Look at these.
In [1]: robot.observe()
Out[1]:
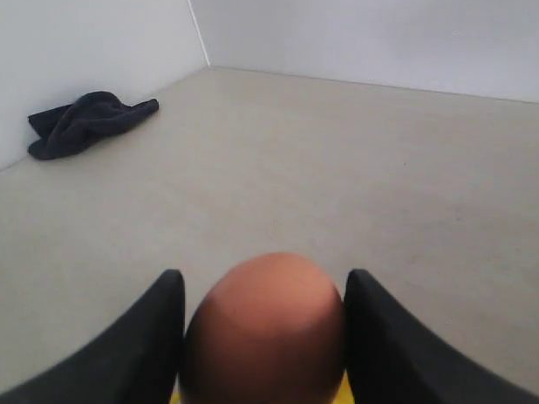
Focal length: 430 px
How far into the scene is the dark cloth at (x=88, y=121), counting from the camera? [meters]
0.670 metres.
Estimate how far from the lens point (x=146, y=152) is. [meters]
0.625 metres.
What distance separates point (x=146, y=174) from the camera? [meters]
0.564 metres.
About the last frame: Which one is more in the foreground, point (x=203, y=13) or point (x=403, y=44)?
Point (x=403, y=44).
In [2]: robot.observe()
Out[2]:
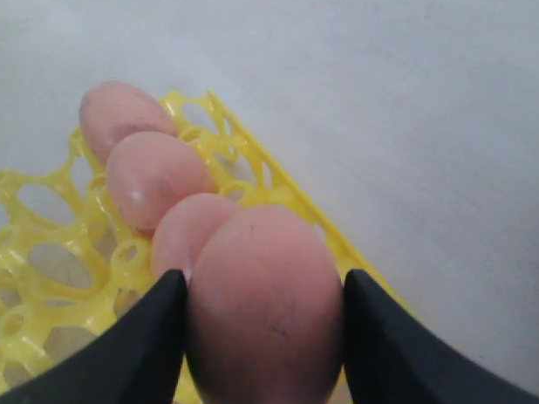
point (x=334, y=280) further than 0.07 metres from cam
Yes.
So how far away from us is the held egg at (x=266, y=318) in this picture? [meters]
0.094 metres.
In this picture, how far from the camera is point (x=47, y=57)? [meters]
0.419 metres.
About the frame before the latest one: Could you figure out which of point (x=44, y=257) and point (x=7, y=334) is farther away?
Point (x=44, y=257).
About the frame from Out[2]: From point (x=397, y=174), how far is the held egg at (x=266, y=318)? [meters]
0.157 metres.
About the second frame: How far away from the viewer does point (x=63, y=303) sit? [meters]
0.190 metres.
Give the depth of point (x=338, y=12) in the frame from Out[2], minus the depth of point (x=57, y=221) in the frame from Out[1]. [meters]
-0.176 metres.
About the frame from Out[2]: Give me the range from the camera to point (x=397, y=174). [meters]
0.229 metres.
